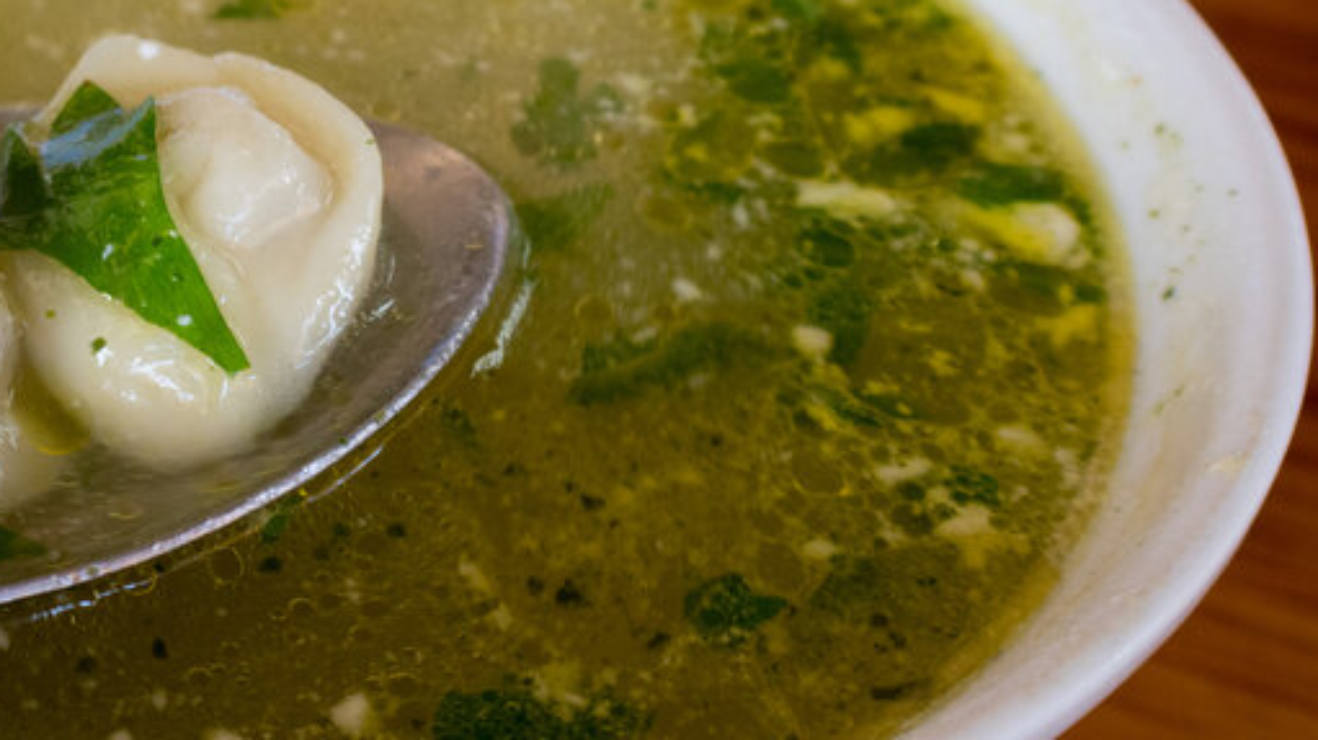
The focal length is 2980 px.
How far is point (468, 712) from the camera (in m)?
0.197
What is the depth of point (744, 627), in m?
0.202
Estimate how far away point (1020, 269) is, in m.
0.231
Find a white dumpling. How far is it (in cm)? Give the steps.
Position in the image: (246, 243)
Edge pixels: (132, 455), (292, 70)
Size in pixels = sqrt((292 - 132)**2 + (455 - 70)**2) = 417 px
Real size ~ 3.1 cm
Depth = focal length * real size / size in pixels = 2980 * 3.1 / 417 = 22.2 cm
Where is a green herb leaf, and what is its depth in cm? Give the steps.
Position in the image: (107, 217)
Edge pixels: (16, 130), (246, 367)
Size in pixels = sqrt((246 - 16)**2 + (367 - 130)**2) = 330 px
Real size ~ 2.4 cm
Depth = focal length * real size / size in pixels = 2980 * 2.4 / 330 = 21.7 cm
